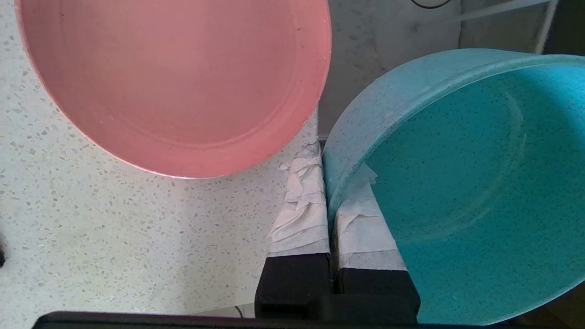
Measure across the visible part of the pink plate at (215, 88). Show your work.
True span ≈ 19.2 cm
Endpoints: (46, 88), (322, 88)
Span in pixels = 322 − 46 = 276 px
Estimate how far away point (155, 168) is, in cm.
23.3
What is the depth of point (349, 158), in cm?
10.1
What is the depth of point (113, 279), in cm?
28.7
